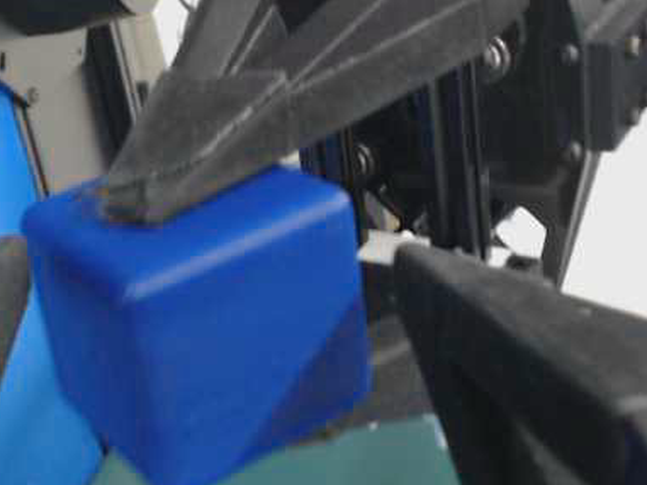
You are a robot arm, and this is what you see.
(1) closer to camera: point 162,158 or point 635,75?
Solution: Point 162,158 is nearer the lens.
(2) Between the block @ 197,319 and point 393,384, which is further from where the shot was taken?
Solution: It would be point 393,384.
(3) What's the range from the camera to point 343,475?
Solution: Somewhere near 76.2 cm.
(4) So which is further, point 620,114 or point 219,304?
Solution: Point 620,114, I'd say.
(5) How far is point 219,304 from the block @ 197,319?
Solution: Around 0.4 cm.
